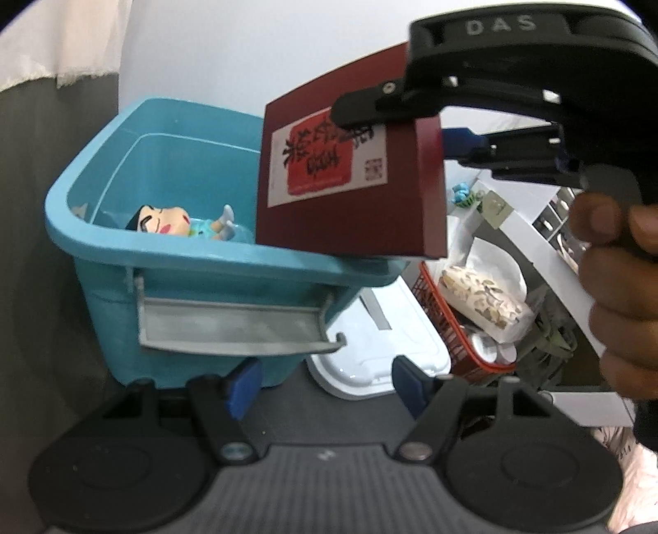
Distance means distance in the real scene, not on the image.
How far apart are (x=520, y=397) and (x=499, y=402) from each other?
0.035 feet

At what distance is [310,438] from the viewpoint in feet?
0.68

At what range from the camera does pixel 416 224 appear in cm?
9.9

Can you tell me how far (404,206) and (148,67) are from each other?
348 millimetres

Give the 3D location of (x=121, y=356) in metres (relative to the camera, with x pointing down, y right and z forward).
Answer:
(0.038, -0.115, 0.138)

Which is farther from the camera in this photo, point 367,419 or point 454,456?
point 367,419

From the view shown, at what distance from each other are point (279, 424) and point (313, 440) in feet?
0.09

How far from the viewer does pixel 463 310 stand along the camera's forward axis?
360 millimetres

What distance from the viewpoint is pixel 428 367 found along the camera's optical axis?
29.6 cm

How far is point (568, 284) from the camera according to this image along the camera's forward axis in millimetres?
270

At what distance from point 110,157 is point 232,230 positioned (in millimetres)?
133

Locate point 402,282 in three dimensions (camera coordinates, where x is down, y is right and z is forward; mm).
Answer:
(-7, 99, 395)

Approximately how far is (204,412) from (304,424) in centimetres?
16.0

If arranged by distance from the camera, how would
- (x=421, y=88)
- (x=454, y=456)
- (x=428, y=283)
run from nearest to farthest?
(x=454, y=456) → (x=421, y=88) → (x=428, y=283)

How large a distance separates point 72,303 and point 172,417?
0.594 feet

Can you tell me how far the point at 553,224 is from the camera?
13.75 inches

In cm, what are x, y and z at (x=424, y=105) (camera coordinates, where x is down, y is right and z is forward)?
(-6.0, 3.2, 8.3)

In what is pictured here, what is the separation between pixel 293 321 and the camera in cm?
13.3

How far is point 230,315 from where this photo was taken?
119mm

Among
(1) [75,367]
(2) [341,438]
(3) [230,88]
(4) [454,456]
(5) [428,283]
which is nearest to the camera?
(4) [454,456]

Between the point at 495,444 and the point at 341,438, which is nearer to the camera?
the point at 495,444

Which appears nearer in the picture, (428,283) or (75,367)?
(75,367)

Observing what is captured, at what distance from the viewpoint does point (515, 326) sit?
1.016 ft
